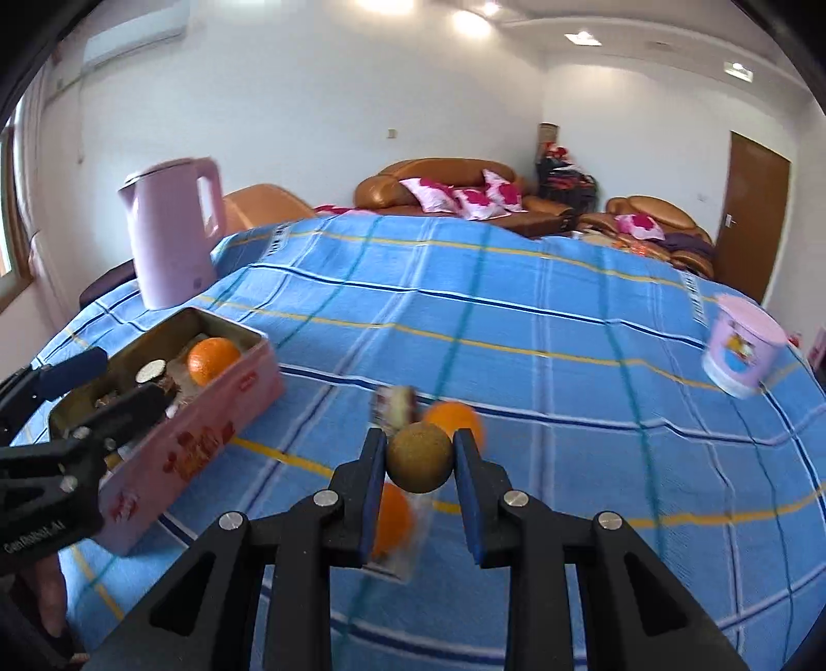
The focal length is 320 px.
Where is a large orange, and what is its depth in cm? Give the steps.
Pixel: (451, 415)
Endpoints: (433, 405), (484, 439)
Span in the image = √((484 − 433)² + (439 − 405)²) = 61 px
Actual span ≈ 3.6 cm
Depth = focal length × actual span / span in the image = 320 × 3.6 / 61 = 18.9 cm
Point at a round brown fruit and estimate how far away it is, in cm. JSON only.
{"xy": [419, 452], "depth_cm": 10.9}
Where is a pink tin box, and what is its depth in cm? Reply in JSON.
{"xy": [202, 438], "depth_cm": 16.5}
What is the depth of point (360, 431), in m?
0.20
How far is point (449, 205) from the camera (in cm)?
212.7
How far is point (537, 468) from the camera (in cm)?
17.5
